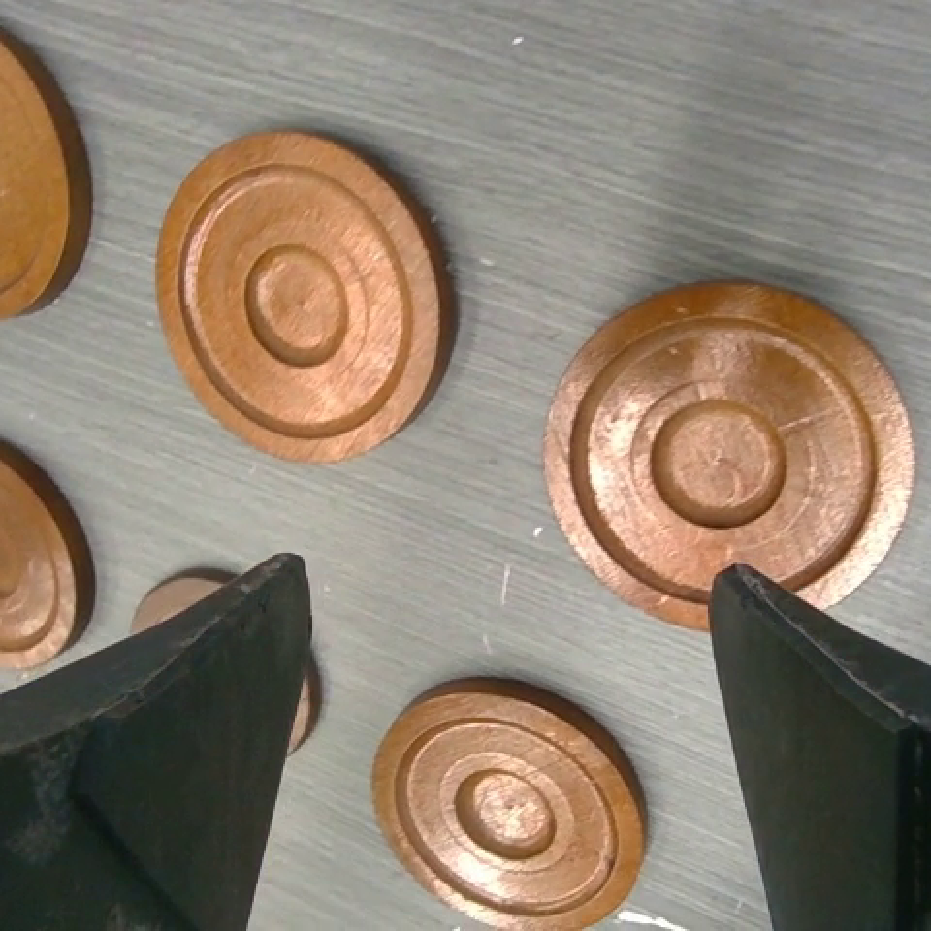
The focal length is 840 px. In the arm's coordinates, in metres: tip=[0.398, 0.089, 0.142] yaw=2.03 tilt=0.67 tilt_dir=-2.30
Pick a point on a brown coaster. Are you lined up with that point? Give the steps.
Brown coaster: at (726, 421)
Spot straight below the gripper: (625, 437)
Gap right in the image ≈ 0.030 m
Gap up in the image ≈ 0.006 m
Image right, in the arm's axes = (cos(yaw), sin(yaw)) = (cos(2.03), sin(2.03)) = (-0.443, 0.896)
Image up, in the arm's axes = (-sin(yaw), cos(yaw)) = (-0.896, -0.443)
Move = gap right · image right + gap up · image up = 0.030 · (-0.443, 0.896) + 0.006 · (-0.896, -0.443) = (-0.019, 0.024) m
Goal = tip + move = (0.398, 0.089) + (-0.019, 0.024) = (0.379, 0.113) m
Distance to move = √((-0.019)² + 0.024²) = 0.031 m
Lined up (within 0.02 m)? 0.031 ≥ 0.02, so no
